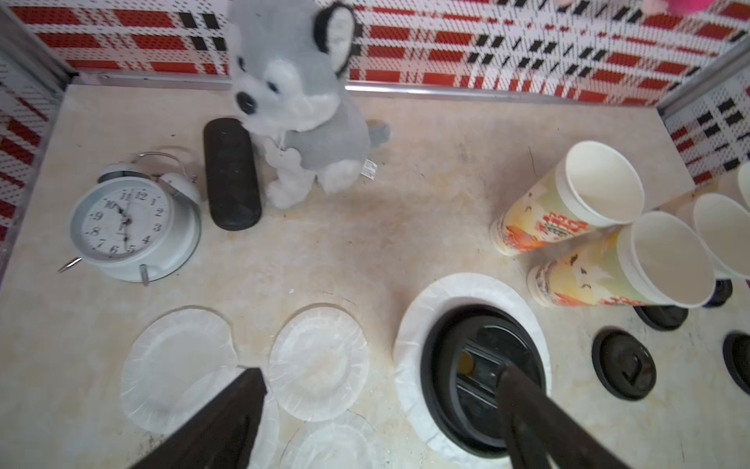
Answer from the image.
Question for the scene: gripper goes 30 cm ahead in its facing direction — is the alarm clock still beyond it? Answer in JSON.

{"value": false}

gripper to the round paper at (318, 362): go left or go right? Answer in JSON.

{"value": "left"}

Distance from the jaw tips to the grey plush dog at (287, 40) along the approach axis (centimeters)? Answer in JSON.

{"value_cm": 19.3}

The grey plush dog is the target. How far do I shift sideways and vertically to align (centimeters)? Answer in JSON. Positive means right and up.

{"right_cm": -7.3, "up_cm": 12.1}

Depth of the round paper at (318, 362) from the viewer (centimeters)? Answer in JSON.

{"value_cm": 32.8}

